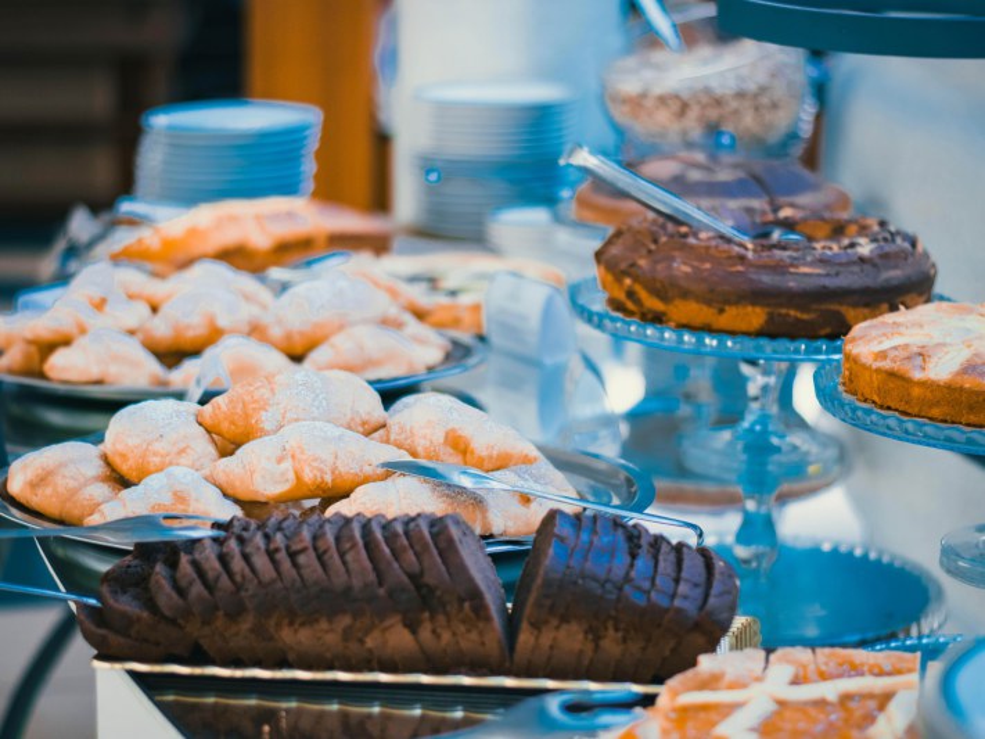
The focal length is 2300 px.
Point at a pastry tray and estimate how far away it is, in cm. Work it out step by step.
Pixel: (475, 682)
Edges: (93, 666), (758, 644)
Apparent span = sqrt((758 - 93)^2 + (666 - 644)^2) = 665 px
Real span: about 37.5 cm
Distance = focal length * real span / apparent span = 2300 * 37.5 / 665 = 129.7 cm
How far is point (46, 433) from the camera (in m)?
1.770
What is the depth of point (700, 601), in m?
1.274
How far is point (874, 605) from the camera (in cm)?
151.9
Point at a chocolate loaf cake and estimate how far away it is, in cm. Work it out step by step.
Pixel: (416, 599)
Edges: (78, 610), (732, 599)
Apparent span = sqrt((732 - 78)^2 + (610 - 599)^2) = 654 px
Real span: about 36.6 cm
Distance = focal length * real span / apparent span = 2300 * 36.6 / 654 = 128.7 cm
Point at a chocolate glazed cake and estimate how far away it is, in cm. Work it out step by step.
Pixel: (765, 275)
Edges: (599, 277), (934, 275)
Apparent span = sqrt((934 - 599)^2 + (277 - 275)^2) = 335 px
Real span: about 24.2 cm
Distance = focal length * real span / apparent span = 2300 * 24.2 / 335 = 166.1 cm
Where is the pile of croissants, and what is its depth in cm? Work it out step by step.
Pixel: (290, 459)
Edges: (11, 467), (539, 455)
Apparent span = sqrt((539 - 11)^2 + (467 - 455)^2) = 528 px
Real span: about 34.4 cm
Distance = focal length * real span / apparent span = 2300 * 34.4 / 528 = 149.8 cm
